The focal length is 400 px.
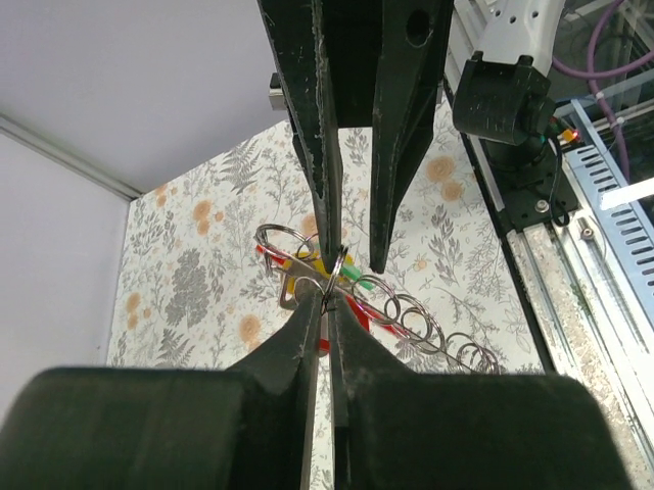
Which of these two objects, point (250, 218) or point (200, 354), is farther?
point (250, 218)

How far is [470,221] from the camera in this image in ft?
1.600

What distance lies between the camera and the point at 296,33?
12.4cm

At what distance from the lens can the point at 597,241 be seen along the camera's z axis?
41.0 cm

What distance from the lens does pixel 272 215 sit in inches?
25.94

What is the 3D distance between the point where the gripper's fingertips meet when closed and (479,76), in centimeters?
33.1

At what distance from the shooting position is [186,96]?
73.5cm

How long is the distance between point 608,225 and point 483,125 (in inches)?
6.76

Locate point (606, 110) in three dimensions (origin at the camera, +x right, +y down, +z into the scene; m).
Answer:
(0.317, -0.160, 0.449)

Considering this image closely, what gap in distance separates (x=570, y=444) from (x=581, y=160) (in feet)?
1.676

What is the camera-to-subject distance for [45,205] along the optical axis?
0.751 meters

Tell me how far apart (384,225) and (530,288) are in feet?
1.165

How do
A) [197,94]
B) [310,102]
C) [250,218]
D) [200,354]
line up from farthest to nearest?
[197,94] → [250,218] → [200,354] → [310,102]

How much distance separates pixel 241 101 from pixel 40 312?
1.717 feet

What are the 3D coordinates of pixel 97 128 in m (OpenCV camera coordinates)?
(-0.453, -0.240, 0.769)

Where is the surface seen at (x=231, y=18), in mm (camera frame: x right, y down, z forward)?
(-155, -368, 624)

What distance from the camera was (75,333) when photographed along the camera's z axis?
2.382 ft

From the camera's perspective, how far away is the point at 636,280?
38.1cm

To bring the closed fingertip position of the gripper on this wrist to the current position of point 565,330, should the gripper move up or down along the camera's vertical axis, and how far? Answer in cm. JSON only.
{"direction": "down", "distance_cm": 6.2}

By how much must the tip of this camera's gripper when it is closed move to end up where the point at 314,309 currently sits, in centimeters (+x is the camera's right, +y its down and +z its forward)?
(-0.1, -0.1, -2.8)

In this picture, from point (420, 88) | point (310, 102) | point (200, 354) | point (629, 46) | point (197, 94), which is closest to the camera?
point (310, 102)

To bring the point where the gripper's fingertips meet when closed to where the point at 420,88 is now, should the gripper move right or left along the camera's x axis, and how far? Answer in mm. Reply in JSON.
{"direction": "right", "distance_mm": 38}

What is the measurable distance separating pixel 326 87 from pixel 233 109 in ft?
2.302

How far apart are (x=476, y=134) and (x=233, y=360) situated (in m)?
0.445

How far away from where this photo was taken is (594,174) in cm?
43.7

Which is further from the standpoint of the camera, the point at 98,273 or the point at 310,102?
the point at 98,273
